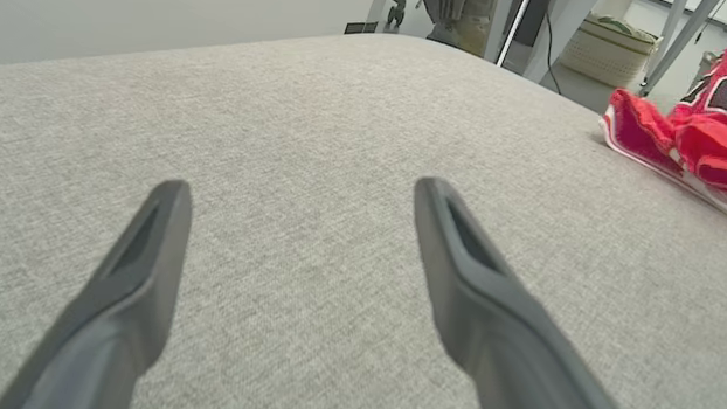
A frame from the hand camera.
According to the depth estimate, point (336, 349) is 6.5 inches from the camera.
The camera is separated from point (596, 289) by 9.9 inches.
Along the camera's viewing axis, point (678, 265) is 11.9 inches out.
